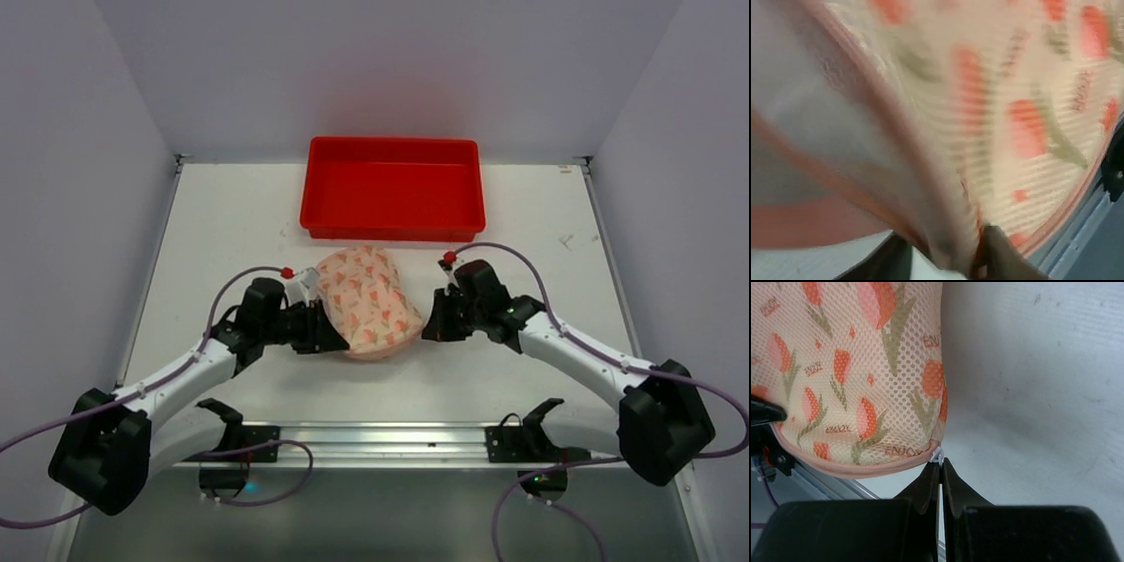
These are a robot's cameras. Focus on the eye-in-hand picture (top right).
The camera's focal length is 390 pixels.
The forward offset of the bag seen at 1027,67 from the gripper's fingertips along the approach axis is 5.7 centimetres.
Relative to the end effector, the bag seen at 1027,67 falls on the right.
